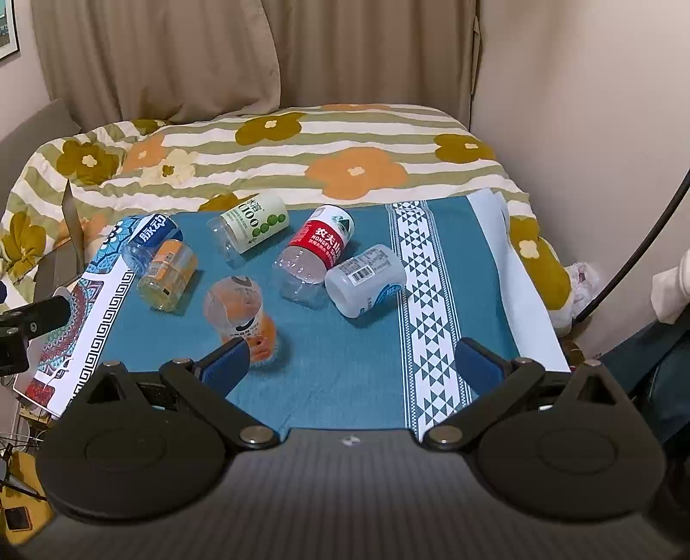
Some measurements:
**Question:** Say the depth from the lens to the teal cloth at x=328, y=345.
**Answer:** 13.4 inches

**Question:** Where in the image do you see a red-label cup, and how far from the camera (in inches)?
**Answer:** x=315, y=254, 14.0 inches

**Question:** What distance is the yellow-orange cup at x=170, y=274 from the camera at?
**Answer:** 13.8 inches

